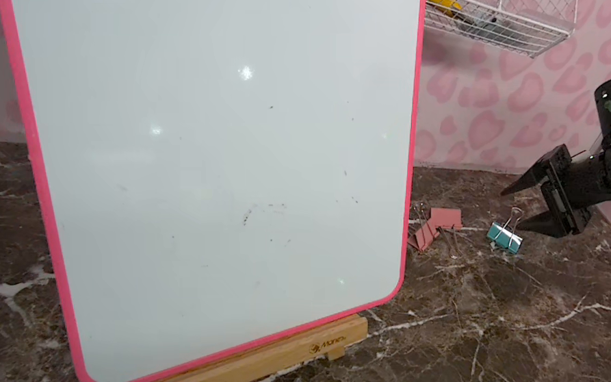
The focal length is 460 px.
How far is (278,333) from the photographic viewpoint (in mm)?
414

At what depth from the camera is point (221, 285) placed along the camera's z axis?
381 millimetres

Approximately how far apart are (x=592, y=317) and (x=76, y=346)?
58.4 cm

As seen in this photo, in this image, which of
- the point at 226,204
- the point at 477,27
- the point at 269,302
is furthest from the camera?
the point at 477,27

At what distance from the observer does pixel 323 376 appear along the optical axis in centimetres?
44.9

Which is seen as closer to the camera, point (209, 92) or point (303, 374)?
point (209, 92)

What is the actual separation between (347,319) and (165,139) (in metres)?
0.217

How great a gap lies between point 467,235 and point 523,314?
5.46 inches

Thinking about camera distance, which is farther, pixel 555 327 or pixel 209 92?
pixel 555 327

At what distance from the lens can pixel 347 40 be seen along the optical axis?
373 mm

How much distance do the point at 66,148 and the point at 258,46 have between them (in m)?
0.130

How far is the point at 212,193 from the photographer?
0.361 m

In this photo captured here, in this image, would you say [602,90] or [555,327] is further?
[555,327]

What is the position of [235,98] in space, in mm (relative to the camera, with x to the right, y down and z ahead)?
(-44, -59, 350)

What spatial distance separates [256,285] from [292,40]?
181mm

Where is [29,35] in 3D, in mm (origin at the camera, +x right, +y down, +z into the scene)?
(-139, -76, 297)

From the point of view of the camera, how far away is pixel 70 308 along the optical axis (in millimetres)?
342

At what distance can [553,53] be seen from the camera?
0.692 metres

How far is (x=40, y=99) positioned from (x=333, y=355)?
1.001ft

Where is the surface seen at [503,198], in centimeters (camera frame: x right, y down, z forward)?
(33.1, 1.1, 71.9)

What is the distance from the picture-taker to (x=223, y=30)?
0.335 meters

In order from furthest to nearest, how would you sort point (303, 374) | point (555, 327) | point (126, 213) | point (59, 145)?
point (555, 327), point (303, 374), point (126, 213), point (59, 145)

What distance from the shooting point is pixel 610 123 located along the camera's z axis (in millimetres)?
455
